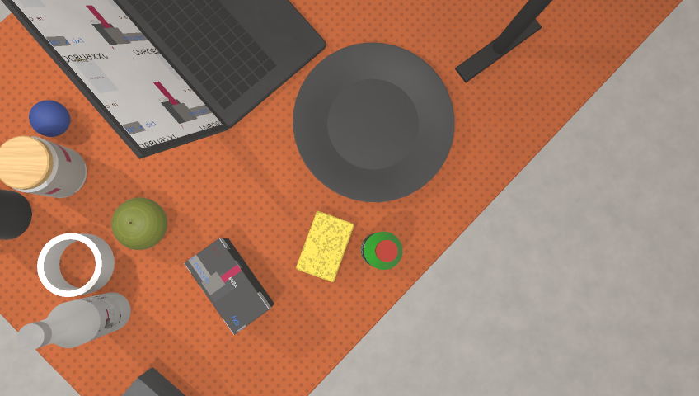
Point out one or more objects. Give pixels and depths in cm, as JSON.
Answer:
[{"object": "plate", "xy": [373, 122], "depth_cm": 88.5}, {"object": "bottle", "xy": [382, 250], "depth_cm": 73.4}]

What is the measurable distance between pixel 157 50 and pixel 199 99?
4.13 inches

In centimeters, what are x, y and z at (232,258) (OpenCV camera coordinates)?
(-17.0, 8.8, 78.6)

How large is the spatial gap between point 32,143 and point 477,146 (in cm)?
66.7

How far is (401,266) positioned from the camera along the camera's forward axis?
0.87 meters

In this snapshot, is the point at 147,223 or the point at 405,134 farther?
the point at 405,134

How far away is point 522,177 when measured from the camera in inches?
64.47

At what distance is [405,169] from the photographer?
2.874 ft

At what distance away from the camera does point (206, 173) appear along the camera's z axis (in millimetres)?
871

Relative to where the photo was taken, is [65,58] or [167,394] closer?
[65,58]

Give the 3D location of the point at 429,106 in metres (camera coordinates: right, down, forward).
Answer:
(0.130, -0.149, 0.885)

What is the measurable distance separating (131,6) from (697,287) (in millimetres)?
1697

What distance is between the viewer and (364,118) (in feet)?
2.90

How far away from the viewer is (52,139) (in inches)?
34.09

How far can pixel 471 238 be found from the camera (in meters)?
1.61

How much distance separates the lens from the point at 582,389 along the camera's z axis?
159.1 centimetres

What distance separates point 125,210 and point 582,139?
53.83 inches

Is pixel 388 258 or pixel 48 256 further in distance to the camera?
pixel 48 256
